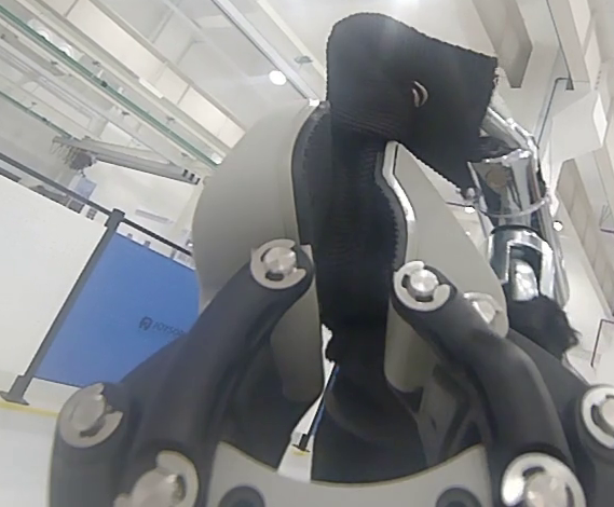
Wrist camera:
the depth at pixel (101, 247)? Round it. Answer in a sentence.
Pixel (101, 247) sits about 3.3 meters away.

Find the depth of pixel (42, 312). Round it. Answer in a sentence.
Its depth is about 3.2 meters.

What is the depth value of pixel (597, 18)? Round it. Answer in a sentence.
I'd say 4.6 meters.

Depth check: is pixel (423, 342) in front of pixel (502, 471) from the camera's point of view?
Nope

Where along the depth axis is pixel (33, 45), counting from the camera? Round it. Answer in a sentence.
The depth is 5.7 meters.

What's the straight distance from pixel (33, 45) over to pixel (423, 342)? Round it. Tell me briefly.
Approximately 6.8 meters.

How far is pixel (101, 247) to pixel (42, 312)? Round it. Tell me briefly.
Looks like 0.5 meters.

What's the length of the vector from pixel (597, 18) to pixel (440, 250)? Round it. Answer in a sentence.
It comes to 5.8 meters.

